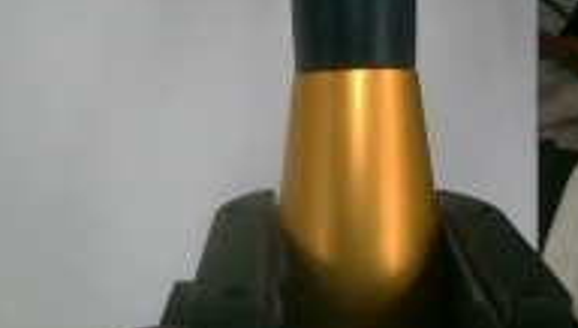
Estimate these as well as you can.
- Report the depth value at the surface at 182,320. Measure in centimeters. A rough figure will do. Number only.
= 7
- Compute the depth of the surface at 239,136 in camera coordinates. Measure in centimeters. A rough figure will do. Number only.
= 23
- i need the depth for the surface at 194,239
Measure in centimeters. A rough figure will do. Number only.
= 21
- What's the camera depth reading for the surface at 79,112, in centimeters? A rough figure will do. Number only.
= 22
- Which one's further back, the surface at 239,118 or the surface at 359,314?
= surface at 239,118
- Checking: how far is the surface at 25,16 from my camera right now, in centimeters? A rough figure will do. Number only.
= 23
